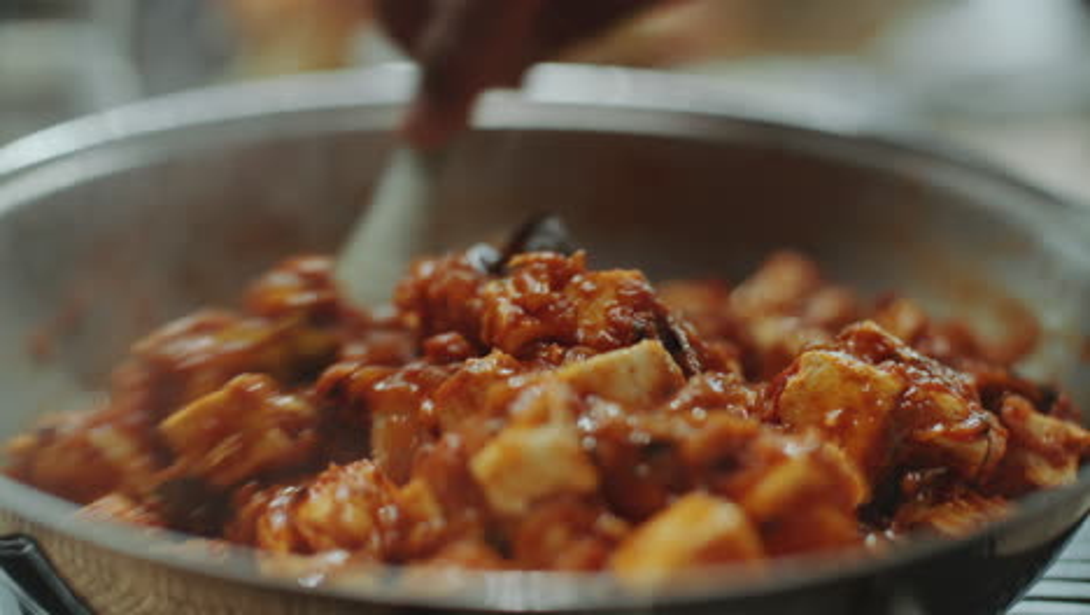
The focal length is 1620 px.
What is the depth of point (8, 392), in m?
0.43
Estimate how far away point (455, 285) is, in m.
0.37
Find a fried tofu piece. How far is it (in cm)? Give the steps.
Position in the image: (890, 406)
Opposite edges: (788, 371), (1004, 446)
Size in the image = √((1004 - 788)² + (446 - 371)²) = 229 px
Real size ≈ 4.6 cm
Distance = focal length × real size / size in the image = 1620 × 4.6 / 229 = 32.5 cm
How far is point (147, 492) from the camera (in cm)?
34.3
